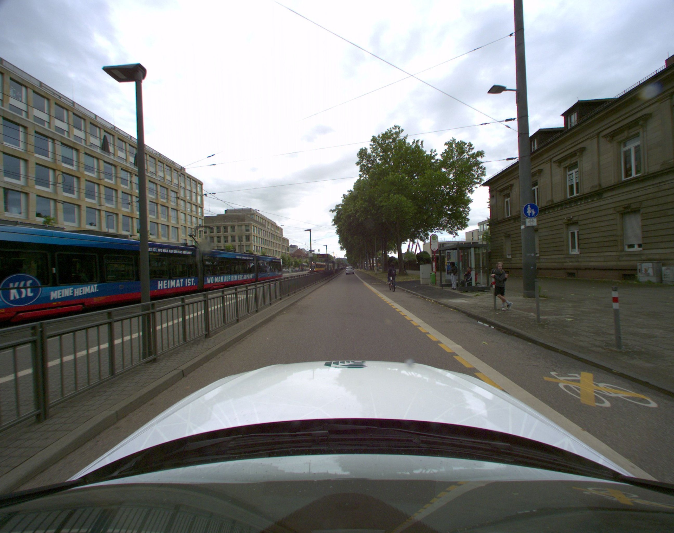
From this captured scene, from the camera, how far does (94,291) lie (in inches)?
422

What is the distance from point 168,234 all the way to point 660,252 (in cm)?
6336

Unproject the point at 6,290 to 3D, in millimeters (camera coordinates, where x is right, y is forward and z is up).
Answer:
(-10560, 7954, -795)

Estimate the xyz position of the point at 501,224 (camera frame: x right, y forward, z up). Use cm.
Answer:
(1575, 2486, 390)

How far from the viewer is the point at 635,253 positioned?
13.3 m

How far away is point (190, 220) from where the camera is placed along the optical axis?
7531cm

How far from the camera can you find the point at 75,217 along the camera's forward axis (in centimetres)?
3354

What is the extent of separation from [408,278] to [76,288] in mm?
24297

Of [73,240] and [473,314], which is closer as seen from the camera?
[473,314]

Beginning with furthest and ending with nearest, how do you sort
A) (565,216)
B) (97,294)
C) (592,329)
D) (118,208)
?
(118,208) > (565,216) > (97,294) > (592,329)

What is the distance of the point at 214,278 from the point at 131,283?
774cm

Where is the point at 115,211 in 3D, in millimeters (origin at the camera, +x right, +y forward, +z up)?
(-35050, 39130, 8185)

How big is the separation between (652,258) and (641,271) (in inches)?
29.9

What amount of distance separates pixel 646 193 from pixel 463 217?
20.1 metres

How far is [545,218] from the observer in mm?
19222

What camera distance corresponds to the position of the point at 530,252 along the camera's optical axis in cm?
2105

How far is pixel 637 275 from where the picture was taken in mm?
12844

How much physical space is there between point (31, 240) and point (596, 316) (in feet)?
58.2

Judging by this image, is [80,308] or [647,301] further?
[80,308]

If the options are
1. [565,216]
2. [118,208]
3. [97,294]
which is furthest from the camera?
[118,208]

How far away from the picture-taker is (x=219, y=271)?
21.7 metres

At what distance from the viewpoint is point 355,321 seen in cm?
717

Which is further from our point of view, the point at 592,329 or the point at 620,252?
the point at 620,252
